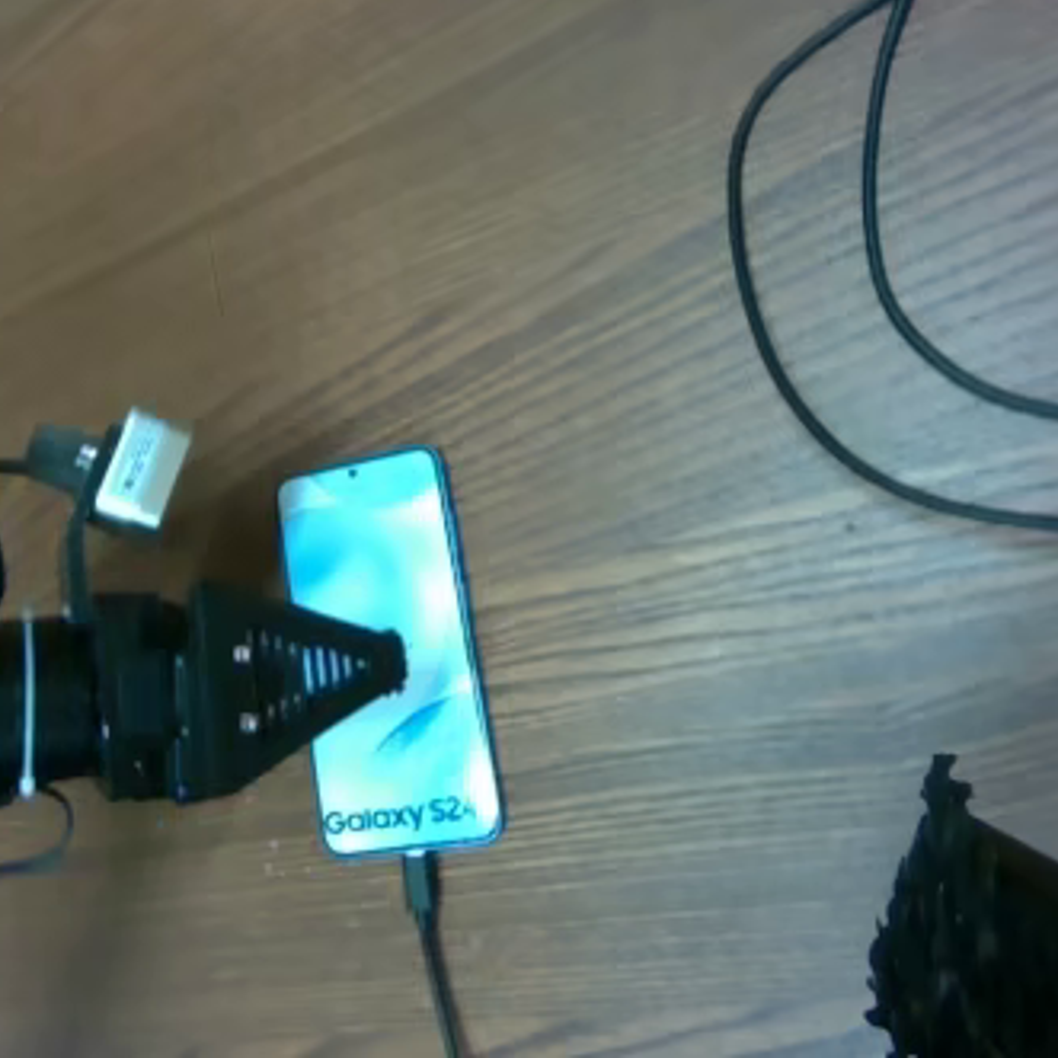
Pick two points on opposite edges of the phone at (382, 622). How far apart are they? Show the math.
Actual span ≈ 15.8 cm
Edges: (358, 462), (416, 848)
Span in the image = √((416 - 358)² + (848 - 462)²) = 390 px
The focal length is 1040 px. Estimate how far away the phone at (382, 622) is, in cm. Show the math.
Depth = focal length × actual span / span in the image = 1040 × 15.8 / 390 = 42.1 cm
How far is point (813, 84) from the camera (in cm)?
38.1
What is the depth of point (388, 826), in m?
0.416
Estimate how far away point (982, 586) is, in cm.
33.9
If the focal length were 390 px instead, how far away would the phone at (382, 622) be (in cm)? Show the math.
Depth = focal length × actual span / span in the image = 390 × 15.8 / 390 = 15.8 cm
